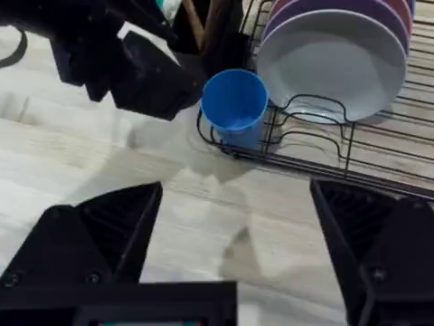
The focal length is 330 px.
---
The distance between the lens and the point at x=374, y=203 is 14.7 centimeters.
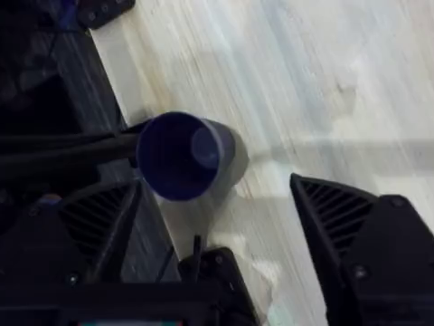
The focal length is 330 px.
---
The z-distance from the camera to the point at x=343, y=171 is 33.6 centimeters.
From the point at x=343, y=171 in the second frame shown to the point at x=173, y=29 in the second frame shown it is 24.0 centimeters.
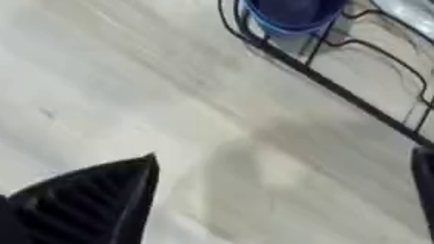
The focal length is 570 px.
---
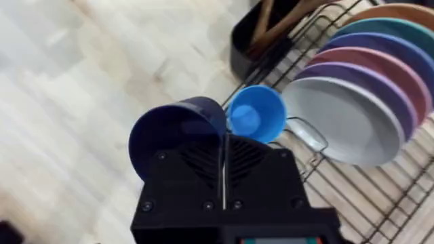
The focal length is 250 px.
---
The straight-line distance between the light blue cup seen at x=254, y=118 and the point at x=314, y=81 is 11.8 centimeters.
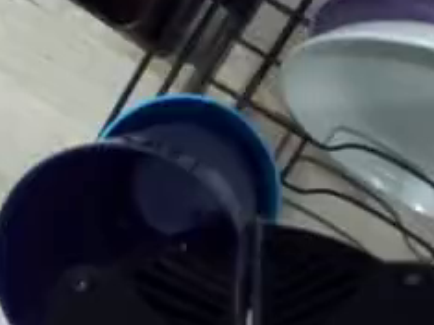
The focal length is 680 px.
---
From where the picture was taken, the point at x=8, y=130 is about 38.0 centimeters away.
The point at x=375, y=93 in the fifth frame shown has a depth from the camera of 31.4 centimeters.
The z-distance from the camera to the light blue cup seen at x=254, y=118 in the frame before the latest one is 41.3 centimeters.
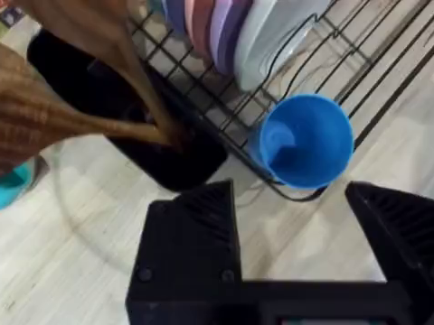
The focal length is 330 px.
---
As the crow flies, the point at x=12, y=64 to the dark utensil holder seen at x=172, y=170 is 14.1 centimeters.
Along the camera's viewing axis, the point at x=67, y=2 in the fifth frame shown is 37.8 centimeters out.
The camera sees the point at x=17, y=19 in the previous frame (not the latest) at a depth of 37.8 centimeters.
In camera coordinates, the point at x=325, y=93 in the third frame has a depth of 48.2 centimeters.
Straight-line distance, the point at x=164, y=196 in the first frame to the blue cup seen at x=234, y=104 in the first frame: 16.3 centimeters.
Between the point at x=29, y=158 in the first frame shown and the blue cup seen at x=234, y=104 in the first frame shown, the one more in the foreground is the blue cup seen at x=234, y=104 in the first frame shown.
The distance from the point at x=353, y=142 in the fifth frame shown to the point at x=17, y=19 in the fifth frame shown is 19.6 centimeters.
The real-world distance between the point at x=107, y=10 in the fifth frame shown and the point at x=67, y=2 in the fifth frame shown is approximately 8.0 centimeters.
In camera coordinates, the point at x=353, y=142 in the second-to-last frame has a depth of 34.0 centimeters.
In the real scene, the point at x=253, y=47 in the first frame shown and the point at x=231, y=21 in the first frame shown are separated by 8.4 centimeters, point to point.
